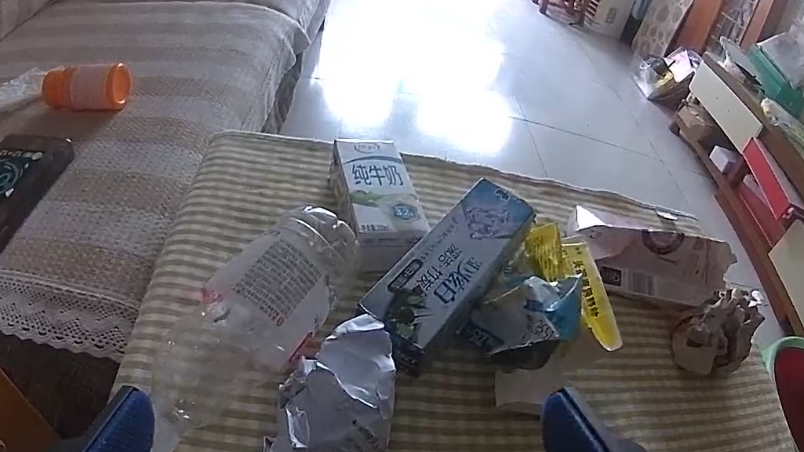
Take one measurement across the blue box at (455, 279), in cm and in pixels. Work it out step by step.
True span ≈ 5.3 cm
Opposite edges: (417, 243), (478, 301)
Span in the image = √((478 − 417)² + (301 − 243)²) = 84 px
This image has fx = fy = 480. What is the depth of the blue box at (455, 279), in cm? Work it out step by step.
Distance = focal length × true span / span in the image = 480 × 5.3 / 84 = 30.3 cm
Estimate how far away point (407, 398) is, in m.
0.279
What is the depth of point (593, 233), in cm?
36.9
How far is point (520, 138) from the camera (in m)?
1.412
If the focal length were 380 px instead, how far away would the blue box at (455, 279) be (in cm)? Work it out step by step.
Distance = focal length × true span / span in the image = 380 × 5.3 / 84 = 24.0 cm
